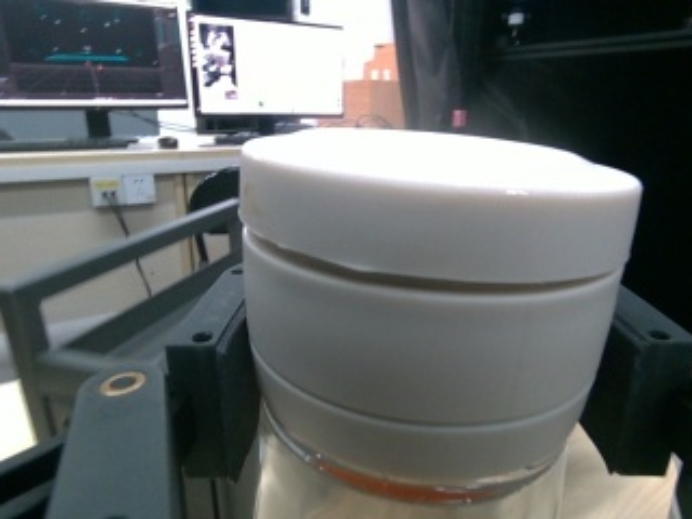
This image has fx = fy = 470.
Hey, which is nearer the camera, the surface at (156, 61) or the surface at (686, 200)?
The surface at (686, 200)

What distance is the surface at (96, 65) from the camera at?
About 1.61 m

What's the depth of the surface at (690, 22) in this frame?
About 1.10 m

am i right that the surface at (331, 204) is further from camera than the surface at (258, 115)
No

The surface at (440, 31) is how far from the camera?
About 1.51 m

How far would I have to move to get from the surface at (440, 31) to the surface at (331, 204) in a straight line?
About 1.66 m

